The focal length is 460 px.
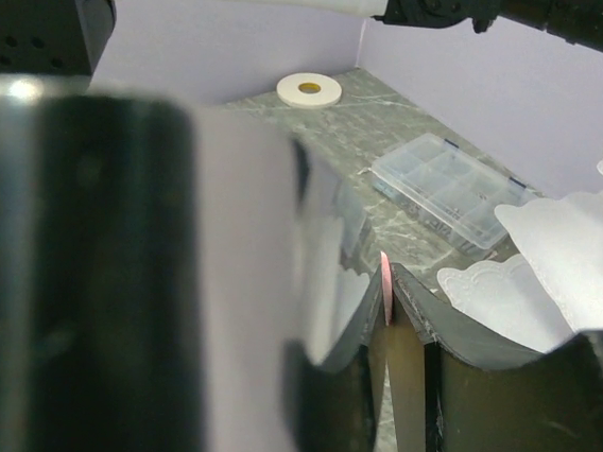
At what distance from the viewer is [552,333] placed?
0.500 meters

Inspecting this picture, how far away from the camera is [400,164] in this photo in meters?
0.641

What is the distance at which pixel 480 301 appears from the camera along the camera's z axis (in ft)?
1.736

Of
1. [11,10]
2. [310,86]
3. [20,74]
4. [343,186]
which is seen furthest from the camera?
[310,86]

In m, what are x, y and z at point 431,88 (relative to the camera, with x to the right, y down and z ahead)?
(0.237, -0.250, 0.814)

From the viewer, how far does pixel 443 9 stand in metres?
0.277

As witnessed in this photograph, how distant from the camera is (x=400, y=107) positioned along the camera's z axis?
843mm

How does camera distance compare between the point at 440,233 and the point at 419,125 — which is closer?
the point at 440,233

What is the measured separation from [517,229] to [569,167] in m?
0.285

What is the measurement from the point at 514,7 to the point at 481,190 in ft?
1.171

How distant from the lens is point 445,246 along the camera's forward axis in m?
0.597

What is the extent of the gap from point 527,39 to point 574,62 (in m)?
0.078

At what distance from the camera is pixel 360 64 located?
3.179 feet

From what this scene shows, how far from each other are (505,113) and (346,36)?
38.0 centimetres

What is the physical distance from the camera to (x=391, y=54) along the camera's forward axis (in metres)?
0.875

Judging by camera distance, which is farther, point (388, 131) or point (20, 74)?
point (388, 131)

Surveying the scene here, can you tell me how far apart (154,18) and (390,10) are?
535 millimetres

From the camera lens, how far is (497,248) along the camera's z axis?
0.572m

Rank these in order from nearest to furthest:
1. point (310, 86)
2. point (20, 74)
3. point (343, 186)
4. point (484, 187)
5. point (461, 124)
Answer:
1. point (20, 74)
2. point (484, 187)
3. point (343, 186)
4. point (461, 124)
5. point (310, 86)

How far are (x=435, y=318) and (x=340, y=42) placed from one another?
917 millimetres

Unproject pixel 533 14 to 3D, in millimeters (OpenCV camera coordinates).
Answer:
(154, -141, 290)

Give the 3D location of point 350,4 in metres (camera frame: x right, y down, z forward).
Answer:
(0.031, -0.136, 0.278)

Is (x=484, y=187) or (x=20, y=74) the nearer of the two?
(x=20, y=74)
